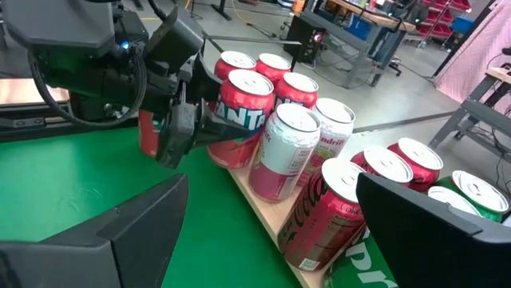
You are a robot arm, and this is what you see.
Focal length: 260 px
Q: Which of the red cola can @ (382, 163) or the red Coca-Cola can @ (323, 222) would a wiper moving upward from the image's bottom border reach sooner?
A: The red Coca-Cola can
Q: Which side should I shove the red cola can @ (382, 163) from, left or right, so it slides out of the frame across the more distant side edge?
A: Right
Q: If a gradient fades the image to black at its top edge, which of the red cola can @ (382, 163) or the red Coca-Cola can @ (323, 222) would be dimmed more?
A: The red cola can
